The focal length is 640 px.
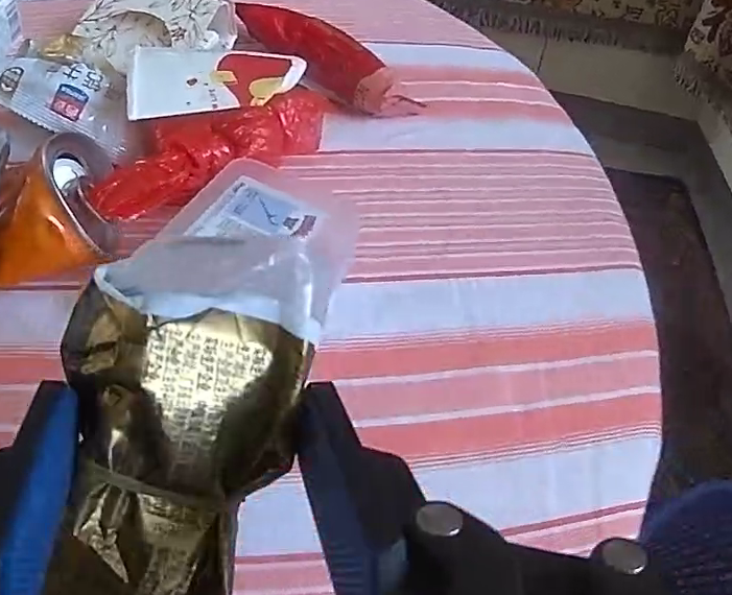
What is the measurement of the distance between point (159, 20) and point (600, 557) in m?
0.310

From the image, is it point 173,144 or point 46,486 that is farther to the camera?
point 173,144

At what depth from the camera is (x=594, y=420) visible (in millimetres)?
238

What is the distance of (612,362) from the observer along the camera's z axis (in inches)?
10.13

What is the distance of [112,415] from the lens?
98 millimetres

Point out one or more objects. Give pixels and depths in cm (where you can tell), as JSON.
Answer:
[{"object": "crushed orange can", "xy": [29, 225], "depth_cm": 21.0}, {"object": "crumpled gold wrapper", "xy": [186, 445], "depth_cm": 10.0}, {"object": "clear plastic bag", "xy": [259, 225]}]

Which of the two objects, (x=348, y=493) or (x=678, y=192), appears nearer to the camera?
(x=348, y=493)

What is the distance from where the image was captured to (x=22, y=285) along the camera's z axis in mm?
210

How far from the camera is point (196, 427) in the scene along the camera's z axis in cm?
10.1

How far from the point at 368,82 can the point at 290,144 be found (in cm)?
6.4

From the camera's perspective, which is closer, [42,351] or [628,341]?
[42,351]

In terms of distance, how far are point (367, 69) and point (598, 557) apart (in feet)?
0.957

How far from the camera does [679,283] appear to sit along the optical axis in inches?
37.38

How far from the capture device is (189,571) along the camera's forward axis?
0.099 m

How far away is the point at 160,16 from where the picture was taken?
29.7 cm

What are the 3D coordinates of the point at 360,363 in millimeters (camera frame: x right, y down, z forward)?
(-1, 24, 240)

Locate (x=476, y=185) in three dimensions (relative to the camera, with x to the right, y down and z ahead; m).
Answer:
(0.056, -0.053, 0.311)

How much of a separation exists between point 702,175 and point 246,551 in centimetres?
115.6
